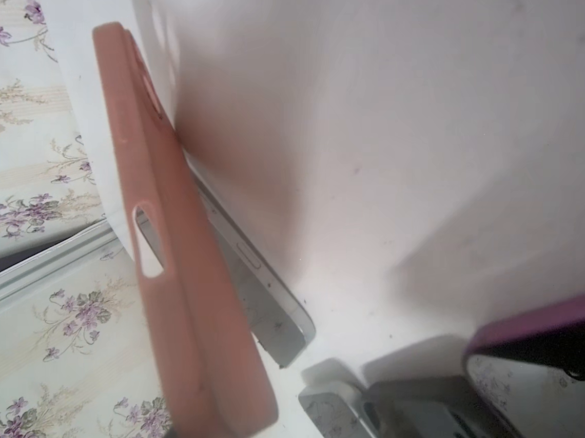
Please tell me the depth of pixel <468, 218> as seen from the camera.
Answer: Around 8.2 centimeters.
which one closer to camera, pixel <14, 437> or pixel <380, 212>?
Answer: Pixel <380, 212> is the nearer one.
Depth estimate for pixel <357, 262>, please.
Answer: 12.1 centimeters from the camera.
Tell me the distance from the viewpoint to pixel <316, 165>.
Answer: About 11.5 centimeters.
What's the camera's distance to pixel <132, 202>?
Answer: Around 10.3 centimeters.
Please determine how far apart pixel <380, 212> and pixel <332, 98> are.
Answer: Looks like 3.3 centimeters.
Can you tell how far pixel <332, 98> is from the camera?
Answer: Roughly 9.7 centimeters from the viewpoint.
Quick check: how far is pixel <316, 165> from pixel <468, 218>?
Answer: Looks like 4.9 centimeters.
